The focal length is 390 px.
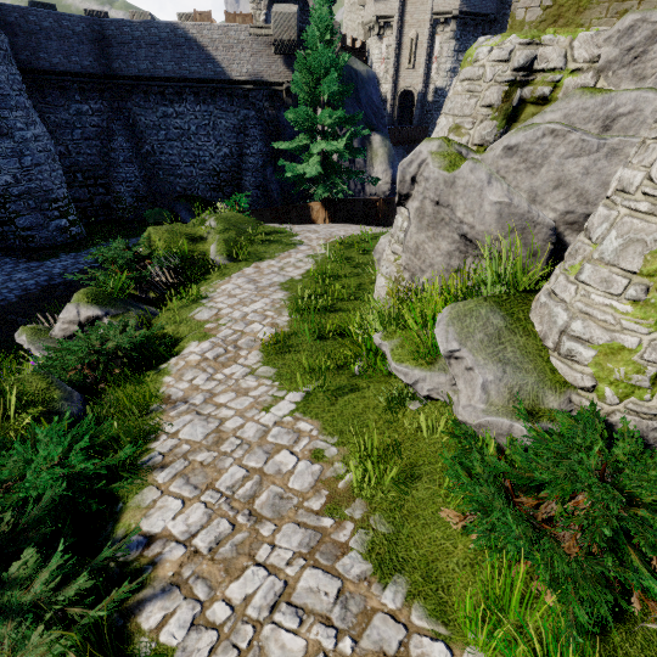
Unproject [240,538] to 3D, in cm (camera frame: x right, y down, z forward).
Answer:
(-84, 202, 369)

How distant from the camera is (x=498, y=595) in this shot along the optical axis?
112 inches

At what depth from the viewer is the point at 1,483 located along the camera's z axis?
4.08m

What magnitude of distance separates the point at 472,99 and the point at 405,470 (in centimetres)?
612

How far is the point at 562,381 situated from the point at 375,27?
42221 mm

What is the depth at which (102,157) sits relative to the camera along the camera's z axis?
2470 centimetres

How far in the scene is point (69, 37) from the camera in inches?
842

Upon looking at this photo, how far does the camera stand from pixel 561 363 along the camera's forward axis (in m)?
4.23

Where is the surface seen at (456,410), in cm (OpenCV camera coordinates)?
(145, 93, 435)

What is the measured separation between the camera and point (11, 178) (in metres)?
19.1

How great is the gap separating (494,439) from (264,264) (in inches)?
361

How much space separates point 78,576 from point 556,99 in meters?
8.60

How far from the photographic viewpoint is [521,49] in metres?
6.29

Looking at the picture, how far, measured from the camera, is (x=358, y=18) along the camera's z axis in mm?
40180

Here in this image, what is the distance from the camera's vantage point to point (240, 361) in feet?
23.0

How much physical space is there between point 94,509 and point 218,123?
25602 millimetres

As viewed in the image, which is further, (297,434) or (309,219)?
(309,219)

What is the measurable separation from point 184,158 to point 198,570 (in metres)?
27.1

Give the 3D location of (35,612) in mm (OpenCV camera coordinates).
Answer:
(-2194, 2136, 2896)

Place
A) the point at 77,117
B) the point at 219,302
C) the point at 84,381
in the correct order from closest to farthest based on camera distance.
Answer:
the point at 84,381, the point at 219,302, the point at 77,117

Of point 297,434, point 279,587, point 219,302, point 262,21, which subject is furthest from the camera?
point 262,21

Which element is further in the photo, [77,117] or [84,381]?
[77,117]

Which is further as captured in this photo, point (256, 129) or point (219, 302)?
point (256, 129)
